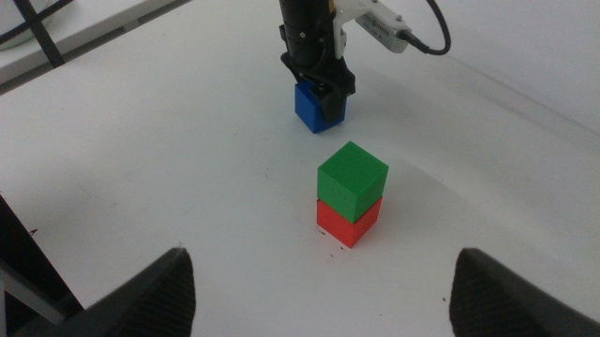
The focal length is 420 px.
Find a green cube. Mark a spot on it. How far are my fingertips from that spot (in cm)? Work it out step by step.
Where the fingertips would meet: pixel (319, 284), depth ≈ 11.9 cm
Green cube: pixel (352, 172), depth ≈ 40.3 cm
Forward = object depth − fingertip depth = 40.3 − 11.9 = 28.4 cm
Right of the fingertips ≈ 4.9 cm
Down from the fingertips ≈ -3.0 cm
Total distance = √(forward² + right² + down²) = √(28.4² + 4.9² + (-3.0)²) = 29.0 cm
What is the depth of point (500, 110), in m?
0.62
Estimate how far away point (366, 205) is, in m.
0.42
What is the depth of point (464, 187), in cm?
53.2
